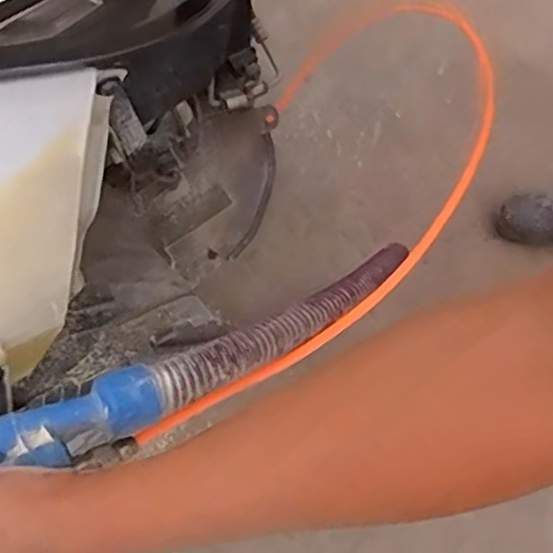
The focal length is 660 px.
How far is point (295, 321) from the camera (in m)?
0.526
